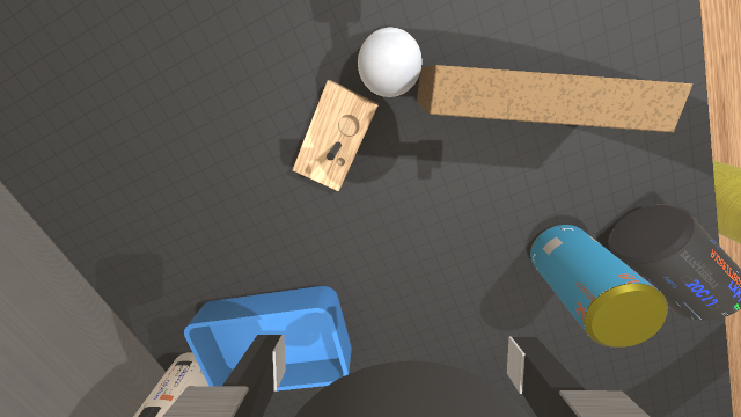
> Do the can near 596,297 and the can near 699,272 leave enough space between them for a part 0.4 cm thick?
yes
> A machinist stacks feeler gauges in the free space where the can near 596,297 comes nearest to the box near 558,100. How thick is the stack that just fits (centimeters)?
11.8 cm
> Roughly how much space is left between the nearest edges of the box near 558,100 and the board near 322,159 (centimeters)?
3.8 cm
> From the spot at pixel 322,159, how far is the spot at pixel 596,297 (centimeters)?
27.5 cm
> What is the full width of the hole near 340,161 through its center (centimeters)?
0.9 cm
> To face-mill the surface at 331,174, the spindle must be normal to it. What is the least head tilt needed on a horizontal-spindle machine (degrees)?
90°
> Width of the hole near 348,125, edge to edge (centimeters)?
2.1 cm
